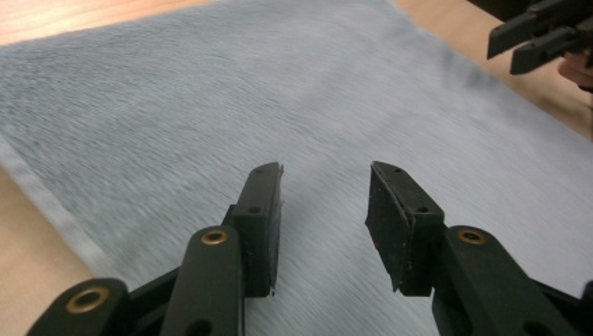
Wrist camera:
Q1. Give the depth of the point at (41, 301) relative to the camera. (Unit: cm) A rough figure will do.
A1. 11

Q2. Please tell me the depth of the point at (339, 53) as seen from the camera. (Unit: cm) A rough figure will do.
A2. 27

Q3. The point at (94, 35) — depth, in cm? A rough figure will do.
A3. 19

Q4. Camera-wise, the point at (448, 172) or the point at (515, 142), which is closer?
A4. point at (448, 172)

Q5. Give the 3D distance separating the point at (239, 18) and the point at (448, 172). (Unit: cm) A rough figure will do.
A5. 21

Q6. How far back from the lens is the point at (578, 60), in cm? A rough figure will do.
A6. 27

Q7. Estimate the camera's range to the point at (239, 18). (Unit: cm) A rough figure will do.
A7. 26

